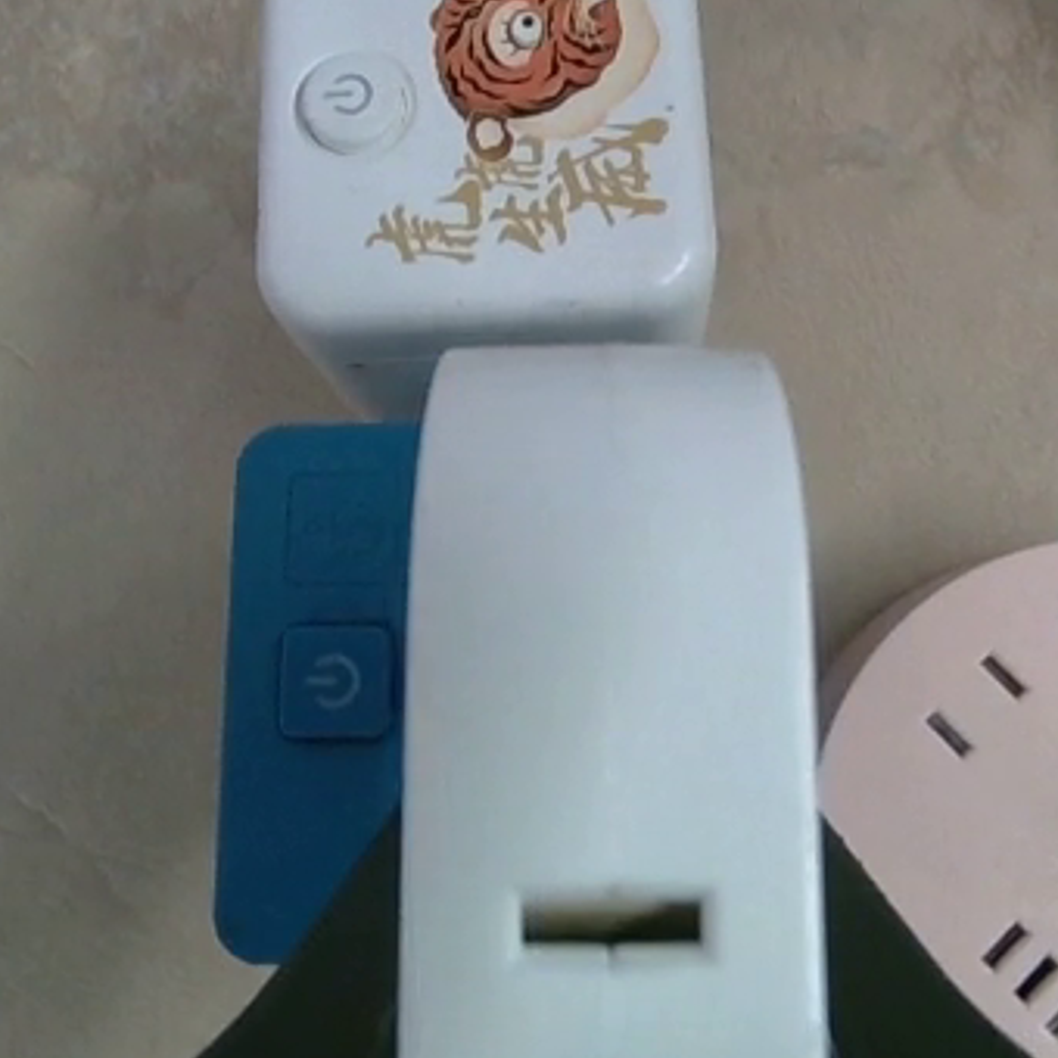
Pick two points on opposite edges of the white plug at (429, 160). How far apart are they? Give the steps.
Real size ≈ 5.5 cm
Edge pixels: (261, 175), (707, 138)
Size in pixels = √((707 - 261)² + (175 - 138)²) = 448 px
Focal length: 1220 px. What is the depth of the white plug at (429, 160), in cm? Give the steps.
Distance = focal length · real size / size in pixels = 1220 · 5.5 / 448 = 15.0 cm
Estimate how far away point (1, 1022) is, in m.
0.204
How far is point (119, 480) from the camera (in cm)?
22.7
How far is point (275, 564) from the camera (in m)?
0.136
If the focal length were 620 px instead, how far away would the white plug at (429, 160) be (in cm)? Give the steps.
Distance = focal length · real size / size in pixels = 620 · 5.5 / 448 = 7.6 cm
